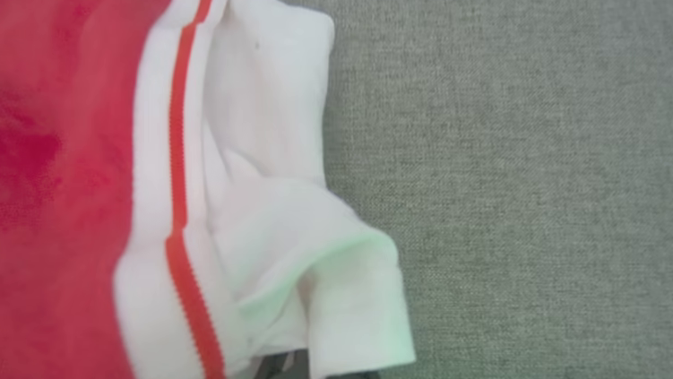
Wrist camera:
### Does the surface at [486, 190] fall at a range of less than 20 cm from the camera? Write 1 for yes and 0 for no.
1

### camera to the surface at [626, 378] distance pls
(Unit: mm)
Looks like 126 mm.

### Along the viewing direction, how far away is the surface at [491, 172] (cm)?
About 14.7 cm.

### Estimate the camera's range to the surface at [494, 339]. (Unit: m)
That's 0.129 m.

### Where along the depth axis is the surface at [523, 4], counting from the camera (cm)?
17.3 cm.

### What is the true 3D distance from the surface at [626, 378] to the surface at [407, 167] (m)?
0.089 m or so.

